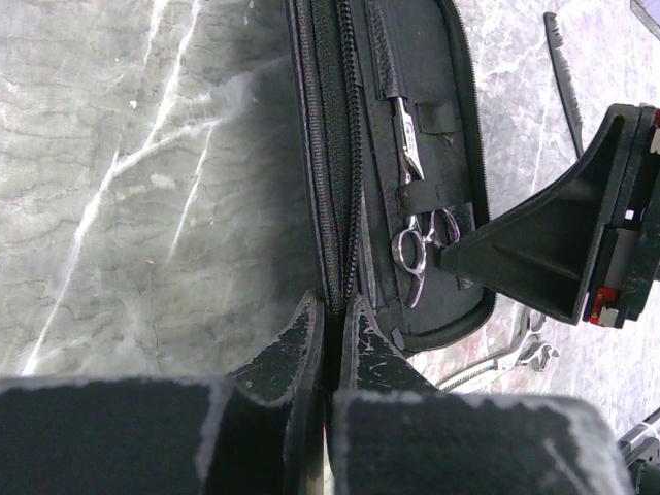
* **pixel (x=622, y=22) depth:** 566 millimetres
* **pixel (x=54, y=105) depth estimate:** 151 millimetres
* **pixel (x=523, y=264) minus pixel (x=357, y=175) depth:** 66 millimetres
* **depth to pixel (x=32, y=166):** 147 millimetres
